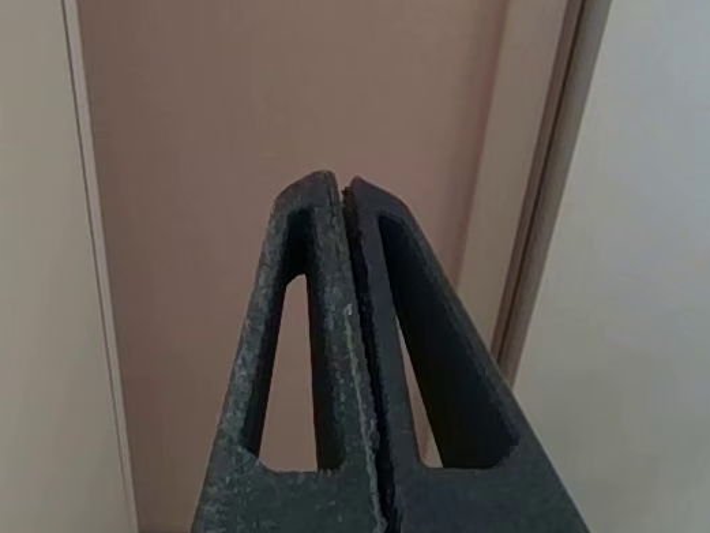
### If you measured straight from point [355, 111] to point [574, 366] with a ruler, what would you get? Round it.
About 24 cm.

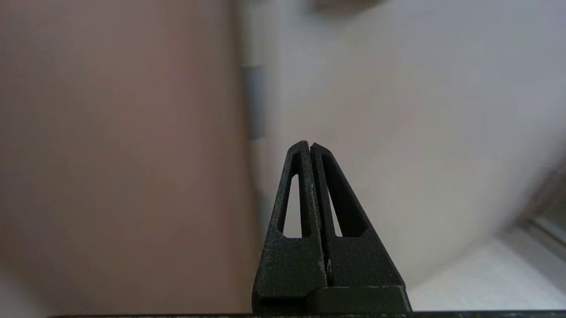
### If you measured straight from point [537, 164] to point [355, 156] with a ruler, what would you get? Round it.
About 70 cm.

